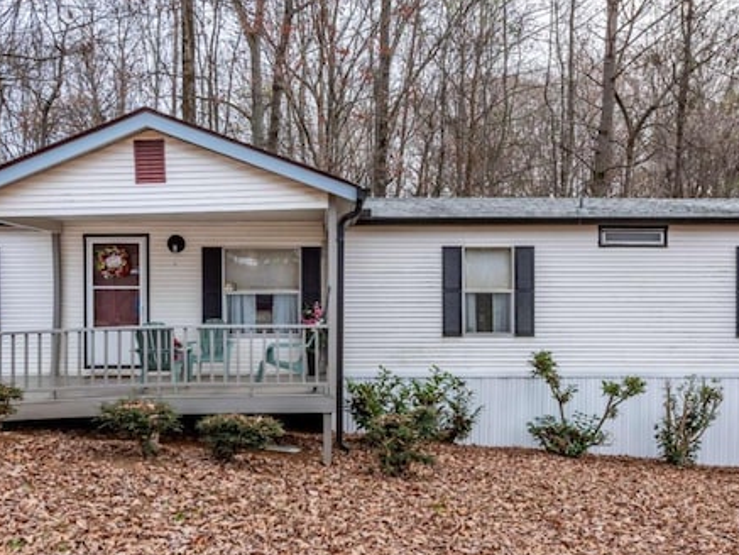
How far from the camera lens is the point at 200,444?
723cm

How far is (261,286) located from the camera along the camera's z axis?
30.1 feet

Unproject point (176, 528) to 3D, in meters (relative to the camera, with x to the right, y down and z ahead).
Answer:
(-1.46, 1.90, 4.55)

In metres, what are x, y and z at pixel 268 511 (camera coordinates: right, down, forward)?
(-0.86, 1.98, 5.12)

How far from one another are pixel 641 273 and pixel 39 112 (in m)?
16.4

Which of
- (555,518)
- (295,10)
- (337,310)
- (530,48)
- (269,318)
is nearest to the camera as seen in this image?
(555,518)

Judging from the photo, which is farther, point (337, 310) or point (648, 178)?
point (648, 178)

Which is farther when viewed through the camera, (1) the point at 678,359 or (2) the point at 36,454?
(1) the point at 678,359

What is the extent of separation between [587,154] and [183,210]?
17068 millimetres

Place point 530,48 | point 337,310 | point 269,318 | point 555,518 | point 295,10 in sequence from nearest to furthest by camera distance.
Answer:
point 555,518
point 337,310
point 269,318
point 295,10
point 530,48

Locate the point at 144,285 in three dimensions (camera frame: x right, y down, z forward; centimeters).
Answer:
(-336, 12, 898)

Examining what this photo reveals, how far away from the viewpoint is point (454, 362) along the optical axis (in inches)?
369

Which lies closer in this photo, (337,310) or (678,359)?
(337,310)

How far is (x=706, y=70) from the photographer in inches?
738

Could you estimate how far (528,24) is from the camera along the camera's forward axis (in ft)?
59.0

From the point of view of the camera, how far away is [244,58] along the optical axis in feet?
54.2

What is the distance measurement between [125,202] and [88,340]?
9.00ft

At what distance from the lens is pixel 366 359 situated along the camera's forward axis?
9.33 m

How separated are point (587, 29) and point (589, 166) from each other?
386cm

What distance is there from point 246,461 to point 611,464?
16.7 feet

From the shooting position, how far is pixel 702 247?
9.66 m

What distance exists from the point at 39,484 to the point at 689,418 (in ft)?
27.8

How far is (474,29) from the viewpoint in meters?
17.3
